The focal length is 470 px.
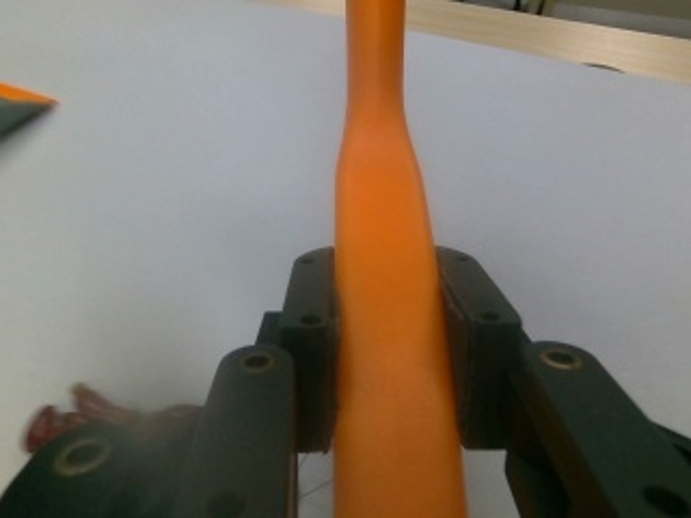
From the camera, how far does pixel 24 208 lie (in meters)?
0.23

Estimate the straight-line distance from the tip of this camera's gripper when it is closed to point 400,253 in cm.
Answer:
2.8

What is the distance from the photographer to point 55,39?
0.33 meters

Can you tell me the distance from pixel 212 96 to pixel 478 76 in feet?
0.53

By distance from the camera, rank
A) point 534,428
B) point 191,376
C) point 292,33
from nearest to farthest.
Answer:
point 534,428 → point 191,376 → point 292,33

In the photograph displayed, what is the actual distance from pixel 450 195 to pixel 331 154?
6.5cm

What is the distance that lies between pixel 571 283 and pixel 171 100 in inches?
9.44

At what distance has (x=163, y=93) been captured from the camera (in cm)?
28.4

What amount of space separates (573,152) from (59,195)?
261 mm

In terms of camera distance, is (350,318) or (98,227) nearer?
(350,318)

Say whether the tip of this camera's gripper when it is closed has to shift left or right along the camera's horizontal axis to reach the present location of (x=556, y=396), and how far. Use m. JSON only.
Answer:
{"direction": "right", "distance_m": 0.020}

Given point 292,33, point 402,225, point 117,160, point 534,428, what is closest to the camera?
point 534,428

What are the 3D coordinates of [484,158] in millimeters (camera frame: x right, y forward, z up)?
(71, 240, 51)

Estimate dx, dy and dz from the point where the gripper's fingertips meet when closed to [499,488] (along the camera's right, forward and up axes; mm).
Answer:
(39, 29, -63)

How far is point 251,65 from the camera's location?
30.0cm

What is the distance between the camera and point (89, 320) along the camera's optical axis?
0.19 m

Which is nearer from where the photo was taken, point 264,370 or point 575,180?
point 264,370

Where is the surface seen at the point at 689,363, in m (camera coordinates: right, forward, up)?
(0.124, 0.169, -0.038)

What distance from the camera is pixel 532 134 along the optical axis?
250 millimetres

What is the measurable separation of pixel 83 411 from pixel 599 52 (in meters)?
0.38

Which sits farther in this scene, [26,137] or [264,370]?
[26,137]

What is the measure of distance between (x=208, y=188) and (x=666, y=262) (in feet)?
0.69

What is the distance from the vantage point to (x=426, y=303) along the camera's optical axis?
0.284 ft

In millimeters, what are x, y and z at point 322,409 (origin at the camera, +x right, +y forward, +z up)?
(-4, 78, -25)

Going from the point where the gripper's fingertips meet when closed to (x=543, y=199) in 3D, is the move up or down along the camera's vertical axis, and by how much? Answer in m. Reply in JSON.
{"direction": "up", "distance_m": 0.034}

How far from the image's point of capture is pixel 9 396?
0.17 metres

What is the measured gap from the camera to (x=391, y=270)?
86mm
